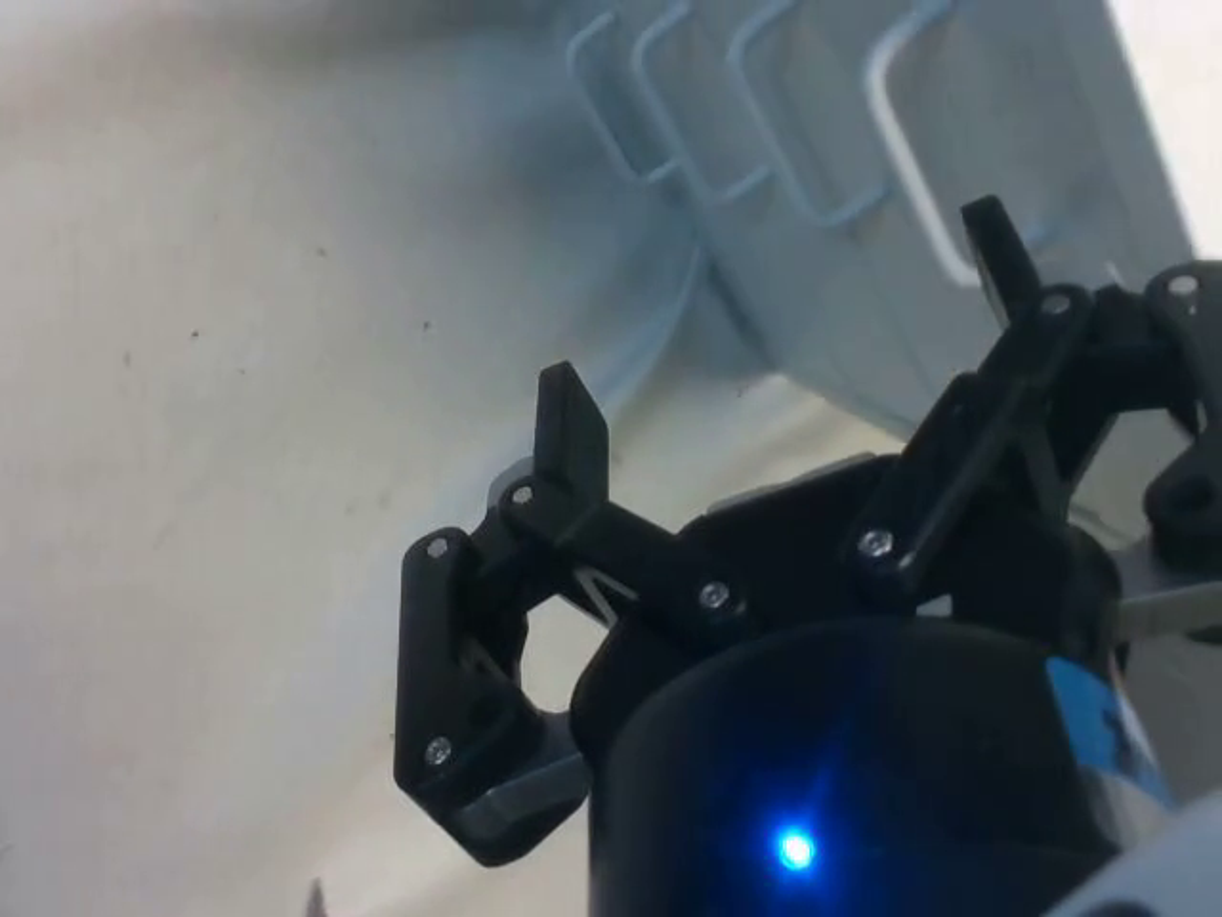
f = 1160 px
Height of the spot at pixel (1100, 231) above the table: 315 mm
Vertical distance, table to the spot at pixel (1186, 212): 344 mm
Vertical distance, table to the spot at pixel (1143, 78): 344 mm
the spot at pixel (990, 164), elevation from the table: 285 mm
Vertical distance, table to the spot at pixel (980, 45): 298 mm
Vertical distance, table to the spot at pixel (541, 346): 0 mm
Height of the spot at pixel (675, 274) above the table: 0 mm
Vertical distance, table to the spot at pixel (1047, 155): 307 mm
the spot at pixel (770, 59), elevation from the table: 190 mm
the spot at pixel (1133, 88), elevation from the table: 343 mm
